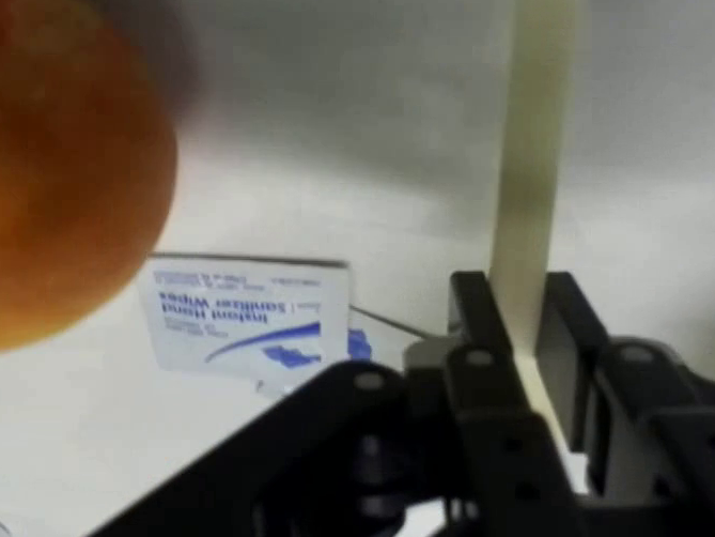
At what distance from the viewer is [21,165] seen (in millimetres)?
118

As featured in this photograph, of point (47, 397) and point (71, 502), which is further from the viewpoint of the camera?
point (71, 502)

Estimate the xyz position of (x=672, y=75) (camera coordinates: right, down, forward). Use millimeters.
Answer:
(64, -39, 157)

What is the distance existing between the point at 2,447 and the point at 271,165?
165 mm

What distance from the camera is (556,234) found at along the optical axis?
0.629 ft

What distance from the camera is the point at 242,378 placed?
0.239 metres

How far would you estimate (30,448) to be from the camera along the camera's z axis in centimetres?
27.6

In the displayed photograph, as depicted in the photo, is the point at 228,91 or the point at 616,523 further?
the point at 228,91

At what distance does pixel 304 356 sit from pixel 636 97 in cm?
11.7

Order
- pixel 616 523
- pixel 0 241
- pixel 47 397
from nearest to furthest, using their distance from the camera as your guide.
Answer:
1. pixel 616 523
2. pixel 0 241
3. pixel 47 397

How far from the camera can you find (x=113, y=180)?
131mm

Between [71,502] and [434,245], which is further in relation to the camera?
[71,502]

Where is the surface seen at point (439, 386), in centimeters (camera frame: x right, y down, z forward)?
(1.4, 1.9, 12.9)

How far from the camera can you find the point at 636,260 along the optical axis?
0.645 feet

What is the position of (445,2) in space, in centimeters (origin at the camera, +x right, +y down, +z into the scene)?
(1.7, -5.1, 14.7)

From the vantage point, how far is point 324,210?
0.620ft

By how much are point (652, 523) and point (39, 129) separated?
10.1cm

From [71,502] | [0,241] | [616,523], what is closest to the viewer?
[616,523]

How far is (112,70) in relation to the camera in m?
0.132

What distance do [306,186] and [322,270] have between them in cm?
2.7

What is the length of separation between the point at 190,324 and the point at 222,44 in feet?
0.296

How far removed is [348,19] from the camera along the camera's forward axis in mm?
152

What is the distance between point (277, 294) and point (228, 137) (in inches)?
2.01
